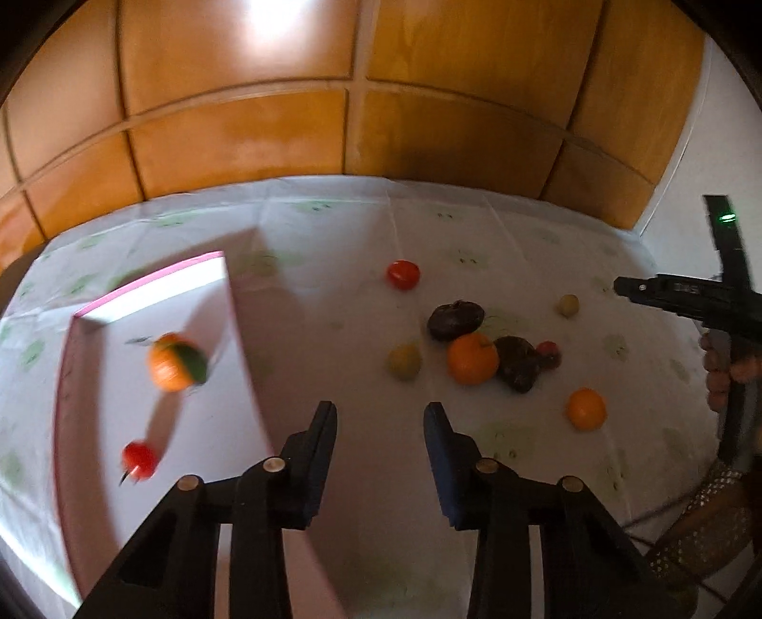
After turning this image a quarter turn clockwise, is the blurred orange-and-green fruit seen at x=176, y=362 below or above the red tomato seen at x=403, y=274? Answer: above
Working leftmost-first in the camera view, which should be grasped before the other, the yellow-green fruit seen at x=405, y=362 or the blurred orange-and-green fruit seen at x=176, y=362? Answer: the blurred orange-and-green fruit
